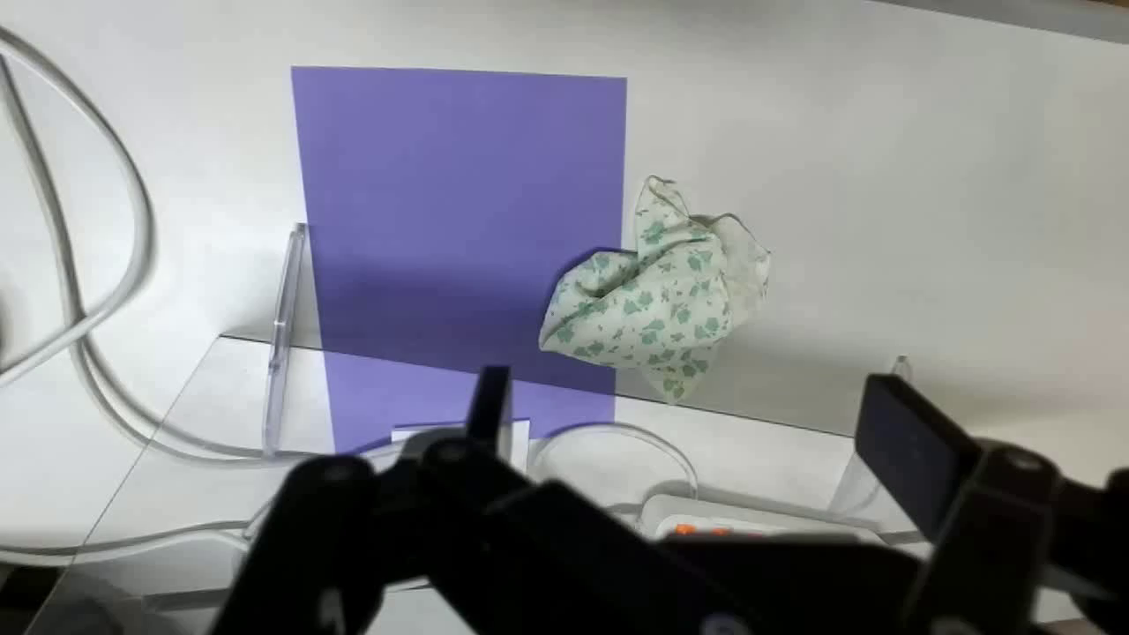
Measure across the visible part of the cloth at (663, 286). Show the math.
Actual size ≈ 17.1 cm
Edges: (603, 364), (718, 217)
Size in the image = √((718 - 603)² + (364 - 217)²) = 187 px
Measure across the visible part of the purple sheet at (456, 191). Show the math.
Actual size ≈ 28.3 cm
Edges: (452, 405), (459, 71)
Size in the image = √((459 - 452)² + (405 - 71)²) = 334 px
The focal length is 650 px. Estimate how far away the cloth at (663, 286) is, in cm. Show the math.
Distance = focal length × actual size / size in the image = 650 × 17.1 / 187 = 59.4 cm
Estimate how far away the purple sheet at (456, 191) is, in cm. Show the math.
Distance = focal length × actual size / size in the image = 650 × 28.3 / 334 = 55.1 cm
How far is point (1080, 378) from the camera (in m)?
0.78
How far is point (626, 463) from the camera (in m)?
0.65
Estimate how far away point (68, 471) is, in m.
0.52
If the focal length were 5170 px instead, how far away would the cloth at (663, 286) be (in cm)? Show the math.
Distance = focal length × actual size / size in the image = 5170 × 17.1 / 187 = 472.8 cm
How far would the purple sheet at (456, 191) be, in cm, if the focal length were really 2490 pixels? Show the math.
Distance = focal length × actual size / size in the image = 2490 × 28.3 / 334 = 211.0 cm
